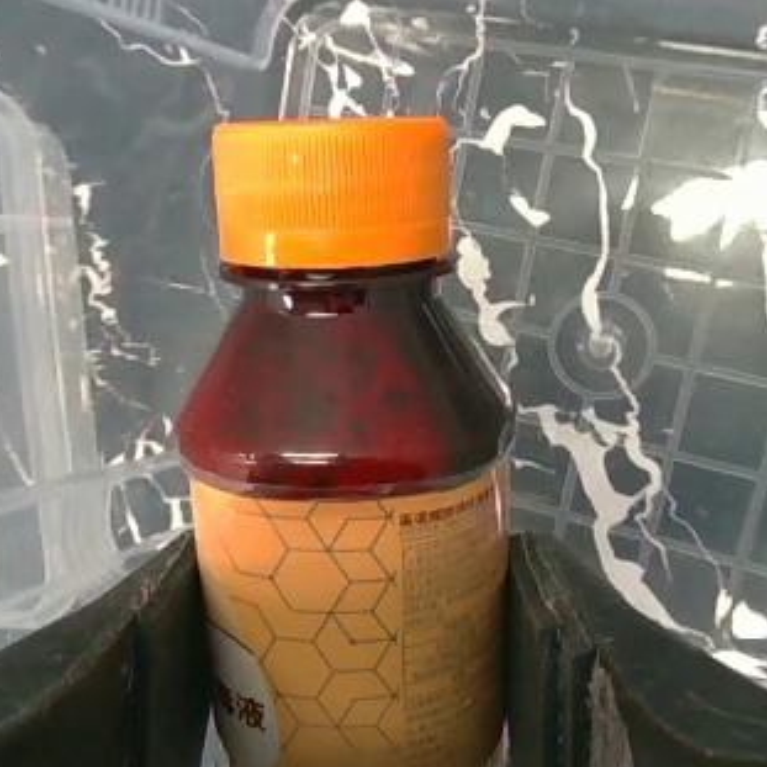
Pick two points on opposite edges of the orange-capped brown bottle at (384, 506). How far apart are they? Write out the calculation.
Real span: about 4.0 cm
Opposite edges: (193, 506), (506, 506)
Apparent span = 506 - 193 = 313 px
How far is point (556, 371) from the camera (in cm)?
24.1
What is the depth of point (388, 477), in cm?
11.2
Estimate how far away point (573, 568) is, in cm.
12.4
